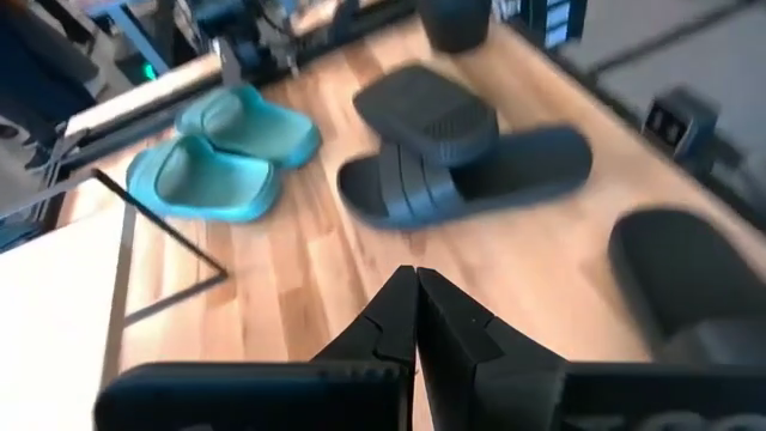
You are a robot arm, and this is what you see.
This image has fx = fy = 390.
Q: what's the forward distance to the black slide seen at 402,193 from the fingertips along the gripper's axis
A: 261 mm more.
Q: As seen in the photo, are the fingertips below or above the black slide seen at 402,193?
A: In the photo, the fingertips are below the black slide seen at 402,193.
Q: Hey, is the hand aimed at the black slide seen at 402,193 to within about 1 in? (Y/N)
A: N
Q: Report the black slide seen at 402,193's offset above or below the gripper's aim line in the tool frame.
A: Shift 48 mm down.
